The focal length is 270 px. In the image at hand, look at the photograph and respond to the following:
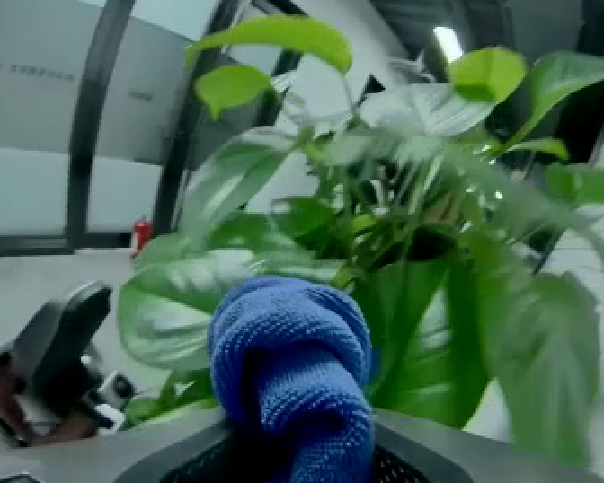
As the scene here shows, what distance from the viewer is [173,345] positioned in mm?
158

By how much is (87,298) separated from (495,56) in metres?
0.320

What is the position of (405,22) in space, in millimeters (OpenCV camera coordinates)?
(1252, -2720, 2781)

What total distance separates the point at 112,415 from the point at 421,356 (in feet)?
0.685

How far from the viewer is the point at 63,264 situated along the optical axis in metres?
1.885

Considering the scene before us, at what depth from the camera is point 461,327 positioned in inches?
6.44

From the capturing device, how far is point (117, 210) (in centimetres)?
219.7

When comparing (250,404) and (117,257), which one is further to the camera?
(117,257)

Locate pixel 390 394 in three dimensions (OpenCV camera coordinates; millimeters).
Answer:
(56, 96, 151)

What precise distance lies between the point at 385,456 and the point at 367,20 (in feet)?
13.017

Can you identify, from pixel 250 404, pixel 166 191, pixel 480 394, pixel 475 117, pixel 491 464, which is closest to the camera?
pixel 491 464

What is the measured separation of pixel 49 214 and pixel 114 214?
1.845 feet

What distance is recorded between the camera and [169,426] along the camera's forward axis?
0.226 ft

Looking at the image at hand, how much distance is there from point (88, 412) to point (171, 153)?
257.5 centimetres

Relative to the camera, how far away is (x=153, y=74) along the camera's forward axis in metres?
1.885

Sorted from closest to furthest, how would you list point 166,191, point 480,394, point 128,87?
1. point 480,394
2. point 128,87
3. point 166,191

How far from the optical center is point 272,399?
0.064 m

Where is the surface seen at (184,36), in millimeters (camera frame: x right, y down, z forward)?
(-955, -1701, 1879)

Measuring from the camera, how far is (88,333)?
0.321 feet

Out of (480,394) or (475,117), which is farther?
(475,117)

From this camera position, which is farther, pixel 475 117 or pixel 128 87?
pixel 128 87

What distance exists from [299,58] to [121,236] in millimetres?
2522

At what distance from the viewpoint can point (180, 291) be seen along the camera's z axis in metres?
0.191
